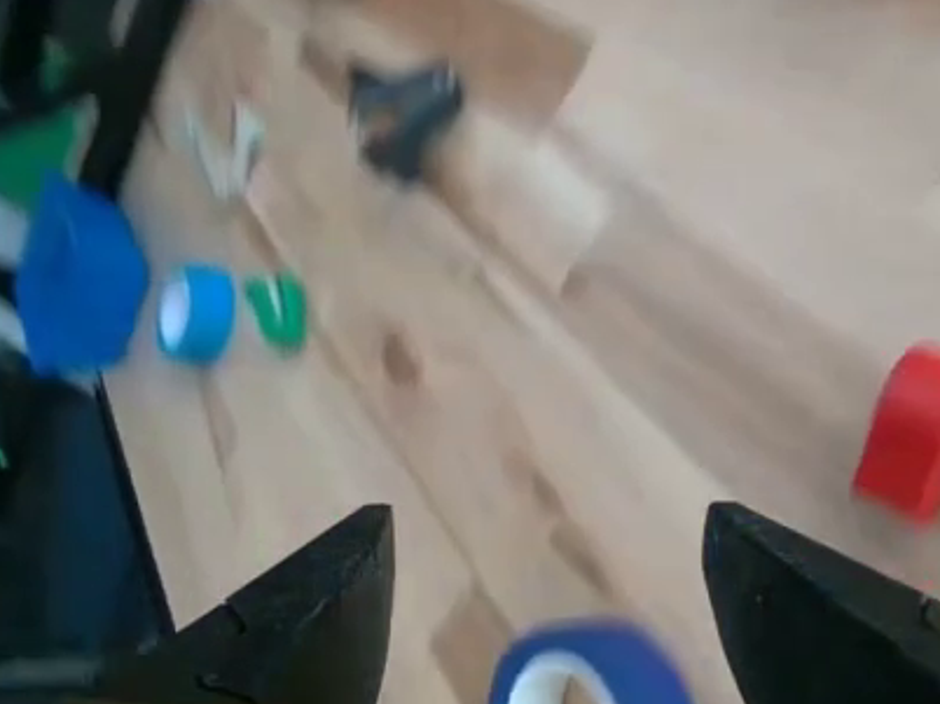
- Is the blue tape roll located at (597, 656) within 0.04m of the gripper's line of approach?
= no
- How far ahead along the tool axis is the blue tape roll located at (597, 656) from the TCP? Give it in metres. Digits only.
= 0.085
